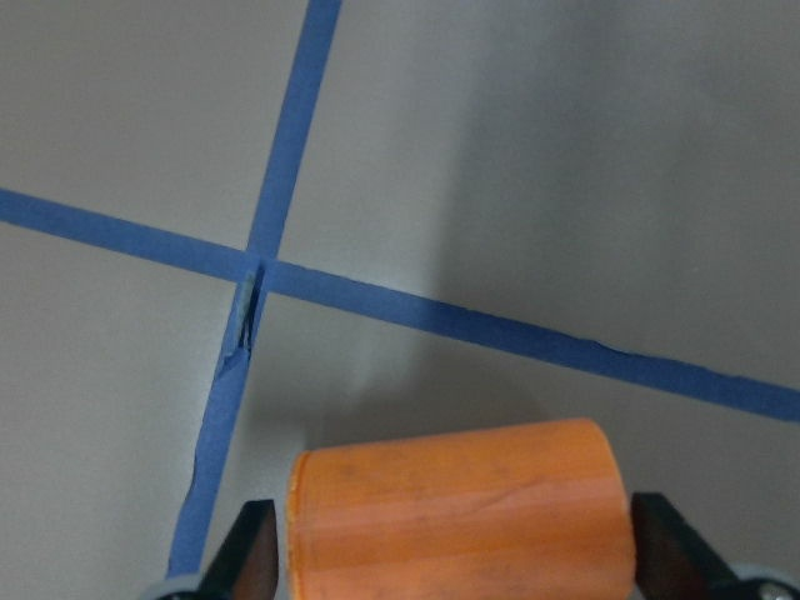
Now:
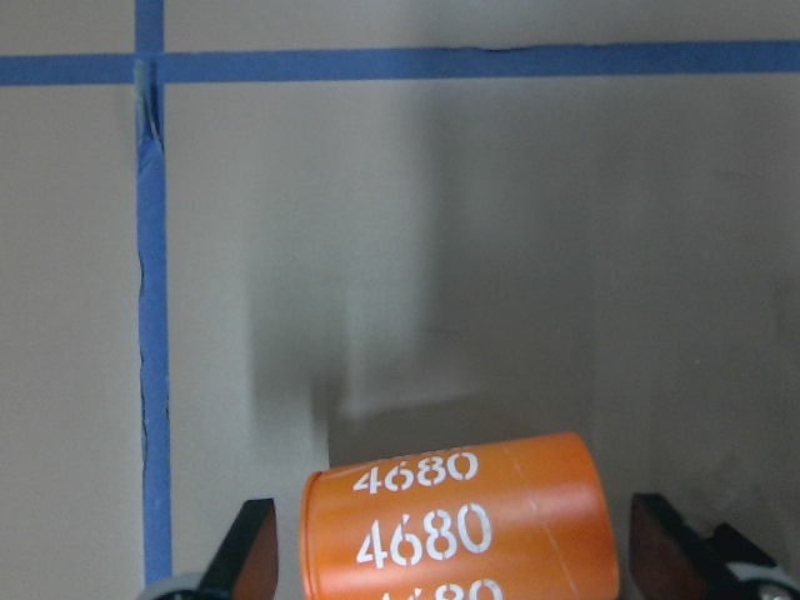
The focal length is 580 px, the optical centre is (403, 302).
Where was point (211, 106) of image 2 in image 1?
[312, 329]
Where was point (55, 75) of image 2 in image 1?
[155, 251]
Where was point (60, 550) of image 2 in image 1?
out of view
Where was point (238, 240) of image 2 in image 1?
hidden
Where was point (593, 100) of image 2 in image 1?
[702, 428]
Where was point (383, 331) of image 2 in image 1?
out of view
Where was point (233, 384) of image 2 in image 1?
out of view
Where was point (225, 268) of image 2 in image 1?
[283, 498]
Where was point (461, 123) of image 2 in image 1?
[565, 415]
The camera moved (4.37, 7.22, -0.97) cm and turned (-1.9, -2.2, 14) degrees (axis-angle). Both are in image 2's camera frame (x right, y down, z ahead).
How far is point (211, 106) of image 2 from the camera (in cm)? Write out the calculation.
In image 1: (312, 329)
Lens distortion: small
With the camera's turn undone = (312, 329) rotated by (1.9, 2.2, -14) degrees = (341, 328)
Parallax in y = 328 − 106 = 222 px
Pixels from centre = 328 − 302 = 26 px
Depth = (focal length × move down − pixels from centre × move ahead) ÷ parallax = (580 × 7.22 − 26 × (-0.97)) ÷ 222 = (4187.6 − (-25.22)) ÷ 222 = 4212.82 ÷ 222 = 19.0 cm
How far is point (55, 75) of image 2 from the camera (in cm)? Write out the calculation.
In image 1: (155, 251)
Lens distortion: small
With the camera's turn undone = (155, 251) rotated by (1.9, 2.2, -14) degrees = (173, 291)
Parallax in y = 291 − 75 = 216 px
Pixels from centre = 291 − 302 = -11 px
Depth = (focal length × move down − pixels from centre × move ahead) ÷ parallax = (580 × 7.22 − (-11) × (-0.97)) ÷ 216 = (4187.6 − 10.67) ÷ 216 = 4176.93 ÷ 216 = 19.3 cm
